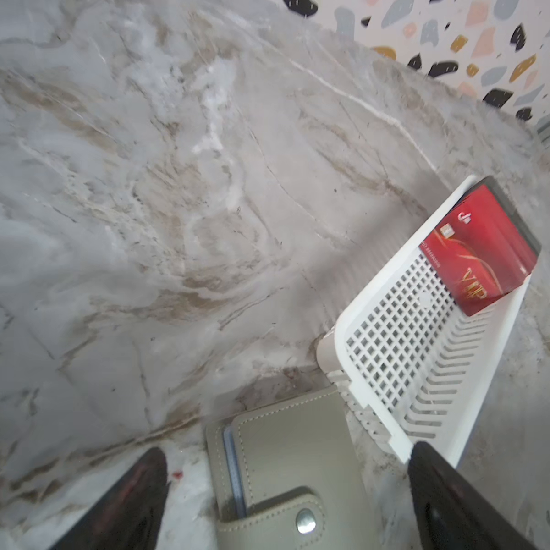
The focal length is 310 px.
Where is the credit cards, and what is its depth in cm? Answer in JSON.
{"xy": [477, 252], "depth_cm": 27.6}
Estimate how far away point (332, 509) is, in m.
0.158
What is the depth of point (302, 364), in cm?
19.8
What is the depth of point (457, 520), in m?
0.067
